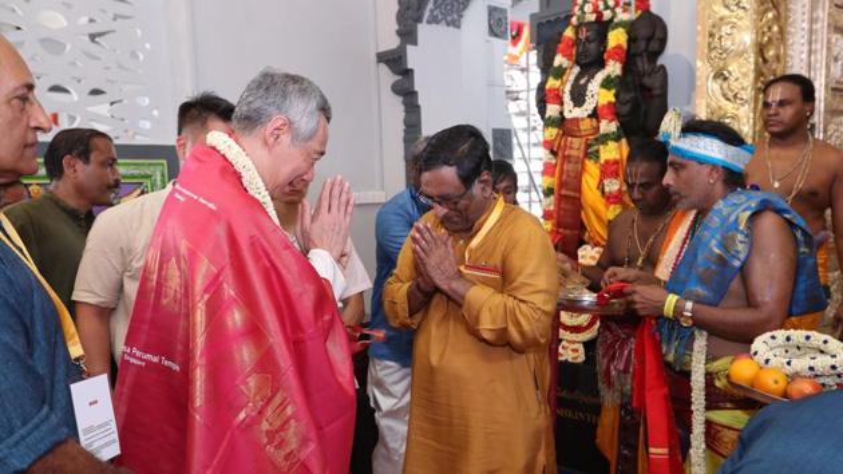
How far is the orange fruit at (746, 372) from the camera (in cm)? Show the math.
Edges: (748, 355), (734, 383)
True size ≈ 8.8 cm
Apparent size = √((748 - 734)² + (383 - 355)²) = 31 px
Focal length ≈ 640 px
Depth = focal length · true size / apparent size = 640 · 8.8 / 31 = 181.7 cm
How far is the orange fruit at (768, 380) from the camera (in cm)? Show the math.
Edges: (754, 376), (787, 385)
True size ≈ 9.1 cm
Apparent size = √((787 - 754)² + (385 - 376)²) = 34 px
Depth = focal length · true size / apparent size = 640 · 9.1 / 34 = 171.3 cm
